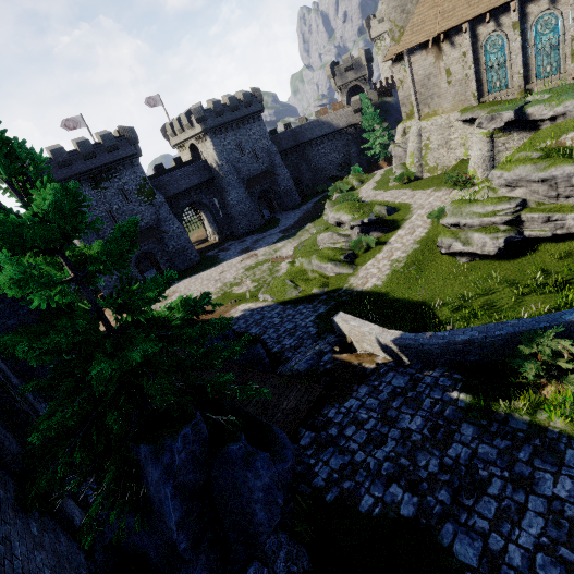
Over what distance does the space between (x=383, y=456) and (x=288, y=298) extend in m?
13.5

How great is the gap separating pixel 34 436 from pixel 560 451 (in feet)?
31.2

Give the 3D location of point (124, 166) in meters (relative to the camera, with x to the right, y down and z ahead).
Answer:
(-18.22, -13.61, 38.59)

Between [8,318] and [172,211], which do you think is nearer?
[8,318]

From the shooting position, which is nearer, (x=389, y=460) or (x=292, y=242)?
(x=389, y=460)

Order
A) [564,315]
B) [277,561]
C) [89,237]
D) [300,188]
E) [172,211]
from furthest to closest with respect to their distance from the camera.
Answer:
1. [300,188]
2. [172,211]
3. [89,237]
4. [564,315]
5. [277,561]

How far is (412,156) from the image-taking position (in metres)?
31.0

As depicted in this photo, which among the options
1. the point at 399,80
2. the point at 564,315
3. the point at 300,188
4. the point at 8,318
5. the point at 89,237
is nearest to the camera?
the point at 564,315

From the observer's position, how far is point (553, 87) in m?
21.5

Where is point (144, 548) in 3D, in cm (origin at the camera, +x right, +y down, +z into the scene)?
(-248, 452, 616)

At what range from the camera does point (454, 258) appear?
17998 mm

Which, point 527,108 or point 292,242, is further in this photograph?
point 292,242

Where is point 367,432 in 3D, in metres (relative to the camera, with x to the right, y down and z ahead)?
(1.91, 3.46, 8.42)

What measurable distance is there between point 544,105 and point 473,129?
5.90 metres

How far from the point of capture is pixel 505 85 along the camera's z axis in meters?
24.9

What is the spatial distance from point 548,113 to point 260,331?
21.0m

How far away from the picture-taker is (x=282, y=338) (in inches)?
680

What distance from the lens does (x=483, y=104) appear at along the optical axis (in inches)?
1022

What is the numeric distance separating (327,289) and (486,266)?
8042 mm

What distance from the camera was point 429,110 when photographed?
29187 millimetres

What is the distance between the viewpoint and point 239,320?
20.6 metres

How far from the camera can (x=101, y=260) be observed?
689 centimetres

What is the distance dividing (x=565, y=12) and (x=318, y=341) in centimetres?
2549
